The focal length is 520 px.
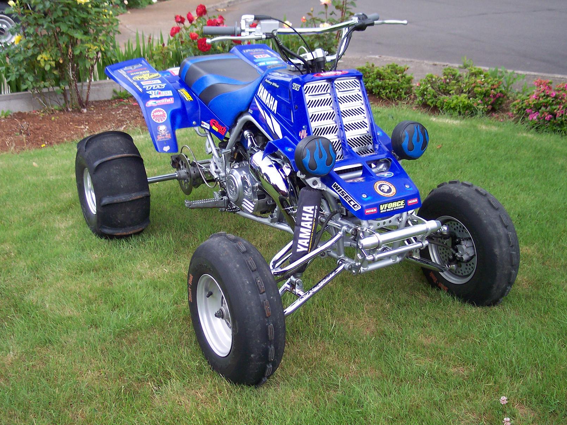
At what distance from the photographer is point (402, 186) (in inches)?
117

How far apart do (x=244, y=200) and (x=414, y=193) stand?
1267mm

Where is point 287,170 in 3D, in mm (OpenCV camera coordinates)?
(24, -257, 3201)

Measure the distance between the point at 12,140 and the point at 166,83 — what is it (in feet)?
10.7

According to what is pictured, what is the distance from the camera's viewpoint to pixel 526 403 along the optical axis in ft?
8.72

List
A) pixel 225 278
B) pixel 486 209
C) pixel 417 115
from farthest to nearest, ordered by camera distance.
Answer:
pixel 417 115
pixel 486 209
pixel 225 278

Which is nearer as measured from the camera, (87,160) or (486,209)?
(486,209)

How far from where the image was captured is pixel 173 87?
14.2ft

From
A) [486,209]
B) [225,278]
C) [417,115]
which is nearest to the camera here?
[225,278]

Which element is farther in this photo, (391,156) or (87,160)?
(87,160)

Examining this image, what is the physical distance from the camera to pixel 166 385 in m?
2.83

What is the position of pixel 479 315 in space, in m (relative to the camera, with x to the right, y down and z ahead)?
(1.24, 0.65, 3.28)

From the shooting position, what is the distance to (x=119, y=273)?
3871 mm

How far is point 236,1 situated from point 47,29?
1347 centimetres

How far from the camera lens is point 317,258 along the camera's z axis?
414cm

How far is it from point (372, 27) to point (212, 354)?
1325cm

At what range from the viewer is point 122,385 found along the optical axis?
2806 millimetres

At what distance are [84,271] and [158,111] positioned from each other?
1363mm

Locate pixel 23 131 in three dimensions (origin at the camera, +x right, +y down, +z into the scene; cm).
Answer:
(-333, -104, 673)

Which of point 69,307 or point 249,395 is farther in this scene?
point 69,307

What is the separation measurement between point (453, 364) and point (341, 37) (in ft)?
6.91

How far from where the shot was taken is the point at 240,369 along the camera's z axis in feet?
8.62

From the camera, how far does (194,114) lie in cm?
423
